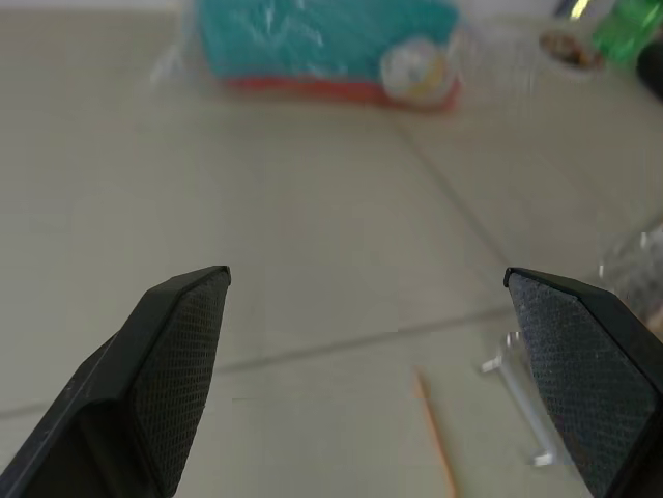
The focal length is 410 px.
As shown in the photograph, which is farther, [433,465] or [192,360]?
[433,465]

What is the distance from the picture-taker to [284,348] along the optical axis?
0.834ft

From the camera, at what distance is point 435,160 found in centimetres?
39.0

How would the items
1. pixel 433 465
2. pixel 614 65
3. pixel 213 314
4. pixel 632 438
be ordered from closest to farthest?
pixel 632 438
pixel 213 314
pixel 433 465
pixel 614 65

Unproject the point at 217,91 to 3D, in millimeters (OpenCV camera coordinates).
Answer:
(-109, -154, 397)

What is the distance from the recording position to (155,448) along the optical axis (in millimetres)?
63

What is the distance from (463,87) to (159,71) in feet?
1.062

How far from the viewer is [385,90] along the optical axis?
0.371 m

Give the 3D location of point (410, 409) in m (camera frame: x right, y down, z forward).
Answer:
(0.048, 0.095, 0.243)

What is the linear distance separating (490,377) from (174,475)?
237 millimetres

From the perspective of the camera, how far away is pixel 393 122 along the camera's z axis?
1.341 ft

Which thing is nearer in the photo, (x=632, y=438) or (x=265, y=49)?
(x=632, y=438)

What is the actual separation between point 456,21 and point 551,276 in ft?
1.203

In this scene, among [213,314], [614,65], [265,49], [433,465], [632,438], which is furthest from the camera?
[614,65]

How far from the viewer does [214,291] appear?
0.092 meters

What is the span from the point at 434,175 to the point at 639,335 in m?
0.325

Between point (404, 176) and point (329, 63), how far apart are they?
0.120 m

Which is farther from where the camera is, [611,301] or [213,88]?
[213,88]

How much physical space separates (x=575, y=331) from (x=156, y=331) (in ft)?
0.243

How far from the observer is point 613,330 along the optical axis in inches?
2.65

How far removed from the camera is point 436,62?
1.242 feet

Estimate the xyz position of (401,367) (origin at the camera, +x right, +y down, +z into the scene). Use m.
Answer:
(0.045, 0.075, 0.259)

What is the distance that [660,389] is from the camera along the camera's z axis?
5.6 centimetres
